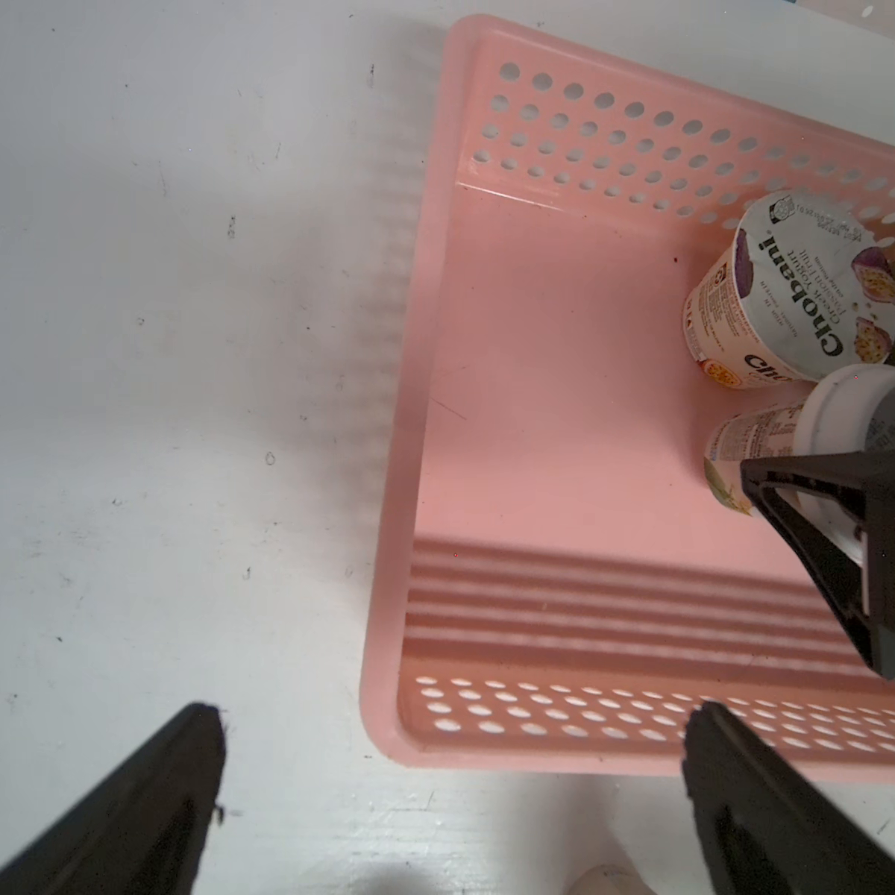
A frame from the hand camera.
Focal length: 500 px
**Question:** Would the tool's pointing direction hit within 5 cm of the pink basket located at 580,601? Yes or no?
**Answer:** No.

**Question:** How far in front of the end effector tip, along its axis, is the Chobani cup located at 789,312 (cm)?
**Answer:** About 17.1 cm.

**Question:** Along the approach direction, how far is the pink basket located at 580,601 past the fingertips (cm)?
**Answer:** About 12.4 cm.

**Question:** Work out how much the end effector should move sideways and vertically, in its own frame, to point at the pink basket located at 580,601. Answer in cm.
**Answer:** 6.1 cm to the right, then 9.1 cm down.

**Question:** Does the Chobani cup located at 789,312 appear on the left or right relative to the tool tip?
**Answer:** Right.

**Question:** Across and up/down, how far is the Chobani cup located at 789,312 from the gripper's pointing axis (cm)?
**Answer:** 15.5 cm to the right, then 3.1 cm up.

